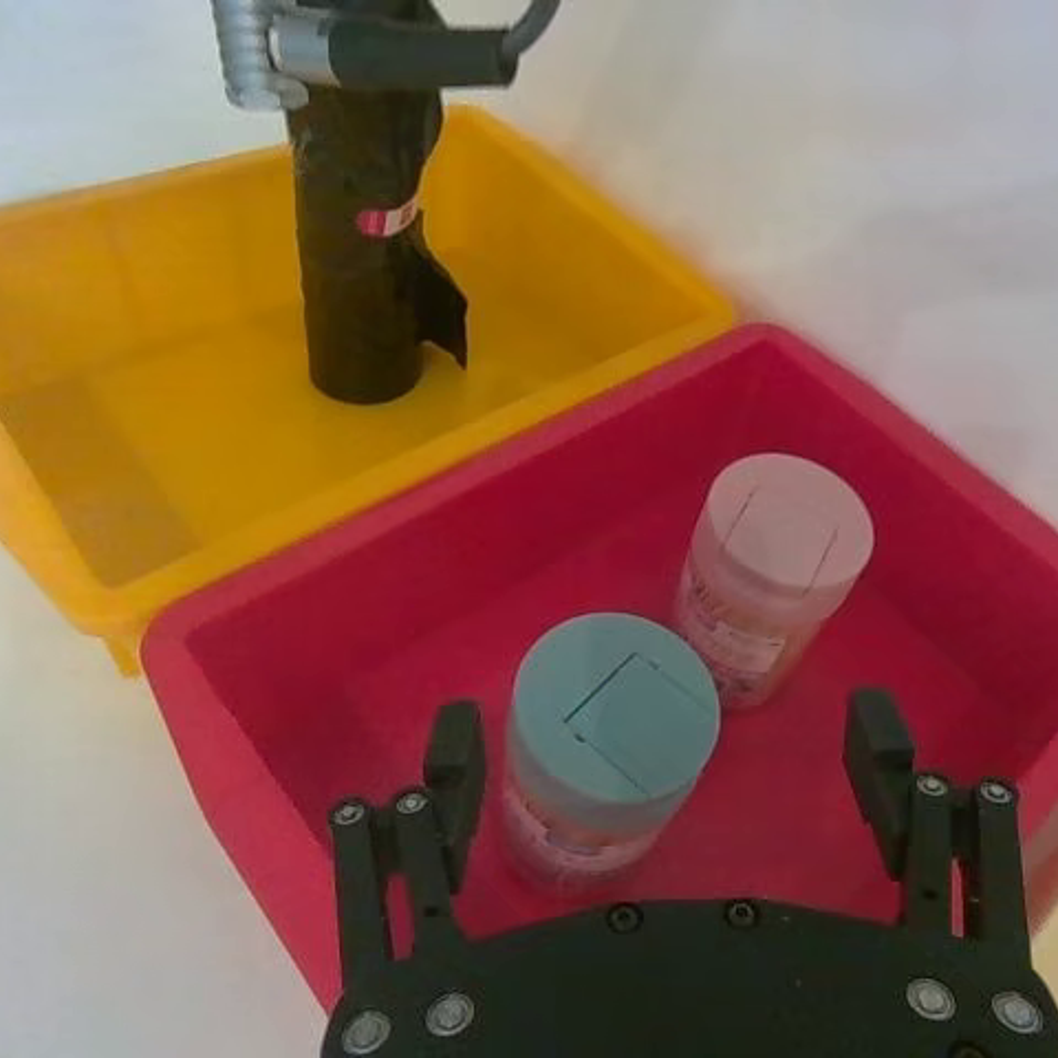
- the blue-lidded jar @ (611, 708) width across: 1.9in
- depth to the pink-lidded jar @ (787, 532): 9.6in
- camera-to-blue-lidded jar @ (611, 708) distance: 7.8in
